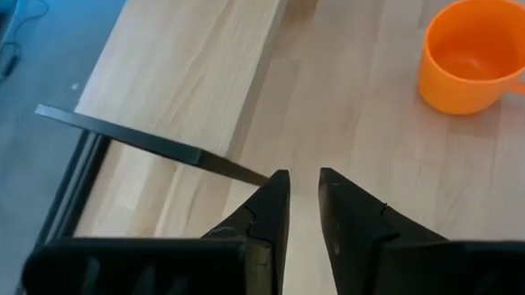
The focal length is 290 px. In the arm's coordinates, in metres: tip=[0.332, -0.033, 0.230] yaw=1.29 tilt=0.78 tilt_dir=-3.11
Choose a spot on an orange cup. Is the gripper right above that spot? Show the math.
Orange cup: pixel (484, 32)
Spot straight below the gripper: (349, 230)
Offset right in the image ≈ 0.152 m
Offset up in the image ≈ 0.174 m
Image right, in the arm's axes = (cos(yaw), sin(yaw)) = (cos(1.29), sin(1.29)) = (0.277, 0.961)
Image up, in the arm's axes = (-sin(yaw), cos(yaw)) = (-0.961, 0.277)
Move = offset right × image right + offset up × image up = 0.152 × (0.277, 0.961) + 0.174 × (-0.961, 0.277) = (-0.125, 0.194) m
Goal = tip + move = (0.332, -0.033) + (-0.125, 0.194) = (0.207, 0.161) m
Length of the move = √((-0.125)² + 0.194²) = 0.231 m
Lined up (within 0.02 m)? 0.231 ≥ 0.02, so no
